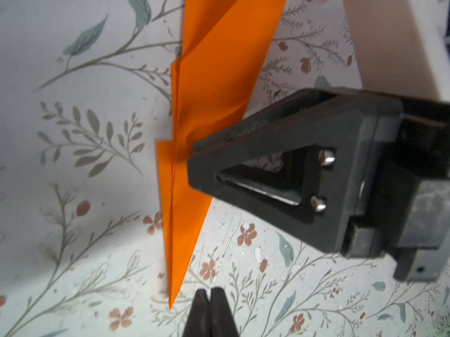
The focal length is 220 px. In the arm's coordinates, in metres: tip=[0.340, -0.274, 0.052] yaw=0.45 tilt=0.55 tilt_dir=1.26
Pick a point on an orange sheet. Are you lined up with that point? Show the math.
Orange sheet: pixel (233, 10)
Going straight down, the gripper lands at: (178, 254)
Error right in the picture ~ 0.034 m
Error up in the picture ~ 0.140 m
Picture right, in the arm's axes = (cos(yaw), sin(yaw)) = (cos(0.45), sin(0.45)) = (0.900, 0.435)
Picture up, in the arm's axes = (-sin(yaw), cos(yaw)) = (-0.435, 0.900)
Move = error right * picture right + error up * picture up = 0.034 * (0.900, 0.435) + 0.140 * (-0.435, 0.900) = (-0.030, 0.141) m
Target = tip + move = (0.340, -0.274) + (-0.030, 0.141) = (0.310, -0.133) m
Length of the move = sqrt((-0.030)**2 + 0.141**2) = 0.144 m
Lined up (within 0.02 m)? 0.144 >= 0.02, so no
